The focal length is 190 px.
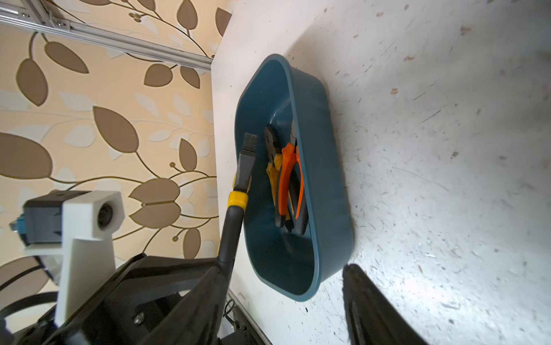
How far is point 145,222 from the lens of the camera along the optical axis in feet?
2.04

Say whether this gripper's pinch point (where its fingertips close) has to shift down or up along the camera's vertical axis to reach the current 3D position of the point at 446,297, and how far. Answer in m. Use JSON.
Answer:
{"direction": "down", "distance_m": 0.037}

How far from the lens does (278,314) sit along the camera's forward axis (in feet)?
1.13

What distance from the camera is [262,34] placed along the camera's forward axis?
0.35m

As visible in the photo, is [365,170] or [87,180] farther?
[87,180]

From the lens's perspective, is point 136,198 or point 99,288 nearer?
point 99,288

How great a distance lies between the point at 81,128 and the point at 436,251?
0.83 meters

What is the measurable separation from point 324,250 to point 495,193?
0.383 feet

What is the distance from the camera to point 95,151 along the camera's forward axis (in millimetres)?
574

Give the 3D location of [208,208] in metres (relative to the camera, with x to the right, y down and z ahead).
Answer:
(-0.266, 0.137, 0.728)

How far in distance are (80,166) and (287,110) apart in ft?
2.12

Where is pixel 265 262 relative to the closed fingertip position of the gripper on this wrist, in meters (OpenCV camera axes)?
(-0.020, 0.074, 0.180)

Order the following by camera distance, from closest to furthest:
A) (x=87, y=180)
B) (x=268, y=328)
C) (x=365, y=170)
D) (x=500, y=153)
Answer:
(x=500, y=153)
(x=365, y=170)
(x=268, y=328)
(x=87, y=180)

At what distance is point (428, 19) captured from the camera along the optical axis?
145 millimetres

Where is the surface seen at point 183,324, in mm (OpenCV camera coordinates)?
(-34, 52, 69)

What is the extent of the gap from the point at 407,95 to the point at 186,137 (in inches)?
27.78

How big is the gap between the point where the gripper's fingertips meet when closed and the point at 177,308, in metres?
0.04

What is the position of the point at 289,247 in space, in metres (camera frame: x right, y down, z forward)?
(0.017, 0.111, 0.292)

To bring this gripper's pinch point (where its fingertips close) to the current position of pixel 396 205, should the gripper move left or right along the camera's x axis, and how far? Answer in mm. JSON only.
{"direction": "right", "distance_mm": 101}

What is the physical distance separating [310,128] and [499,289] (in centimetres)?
16.5

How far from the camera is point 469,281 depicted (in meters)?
0.13

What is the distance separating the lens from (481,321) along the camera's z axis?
0.13 metres

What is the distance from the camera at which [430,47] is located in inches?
5.66

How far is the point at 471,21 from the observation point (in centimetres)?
12.5

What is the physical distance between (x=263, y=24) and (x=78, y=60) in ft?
2.01

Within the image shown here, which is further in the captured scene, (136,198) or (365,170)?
(136,198)

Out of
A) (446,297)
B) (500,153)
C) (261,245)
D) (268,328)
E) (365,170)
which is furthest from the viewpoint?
(268,328)
